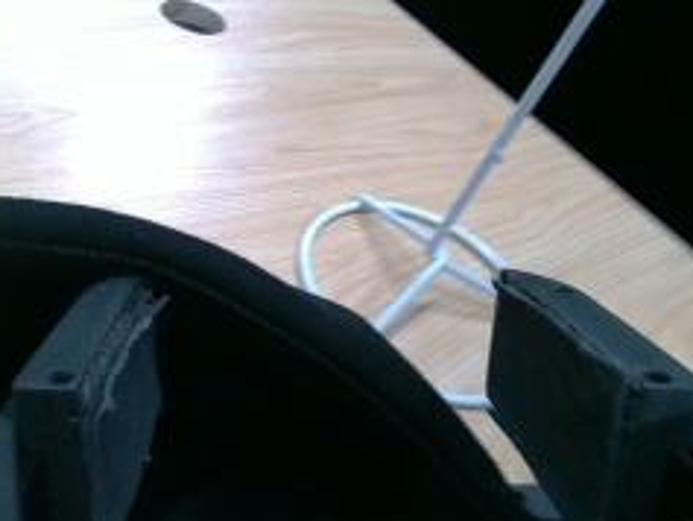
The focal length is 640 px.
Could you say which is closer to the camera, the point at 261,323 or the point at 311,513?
the point at 261,323

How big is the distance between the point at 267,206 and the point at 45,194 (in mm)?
114

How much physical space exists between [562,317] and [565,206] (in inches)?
15.96

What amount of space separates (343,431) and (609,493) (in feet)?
0.117

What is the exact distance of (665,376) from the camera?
79 millimetres

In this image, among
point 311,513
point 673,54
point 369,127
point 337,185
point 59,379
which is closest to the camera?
point 59,379

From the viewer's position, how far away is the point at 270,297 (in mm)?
89

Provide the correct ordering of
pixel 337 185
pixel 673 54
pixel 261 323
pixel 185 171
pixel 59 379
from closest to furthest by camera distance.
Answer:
pixel 59 379 → pixel 261 323 → pixel 185 171 → pixel 337 185 → pixel 673 54

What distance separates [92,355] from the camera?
0.230 ft

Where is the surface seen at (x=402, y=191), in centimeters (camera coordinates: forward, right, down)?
(40.5, 3.3, -4.3)

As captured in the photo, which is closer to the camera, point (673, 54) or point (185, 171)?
point (185, 171)

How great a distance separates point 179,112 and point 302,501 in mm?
299

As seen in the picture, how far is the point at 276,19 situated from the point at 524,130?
22.1 centimetres

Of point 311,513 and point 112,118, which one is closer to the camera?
point 311,513

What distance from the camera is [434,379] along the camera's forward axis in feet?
0.993

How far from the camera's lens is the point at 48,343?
72 mm

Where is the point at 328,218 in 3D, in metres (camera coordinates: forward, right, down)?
(0.350, -0.011, -0.023)

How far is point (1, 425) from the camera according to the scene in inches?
2.39

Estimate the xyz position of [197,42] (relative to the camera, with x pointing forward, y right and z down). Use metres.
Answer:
(0.438, -0.105, -0.152)

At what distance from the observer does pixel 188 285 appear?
0.089 meters

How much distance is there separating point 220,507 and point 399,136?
0.365 m

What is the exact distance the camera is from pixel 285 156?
38.3 centimetres

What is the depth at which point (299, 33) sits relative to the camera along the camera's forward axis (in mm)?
511
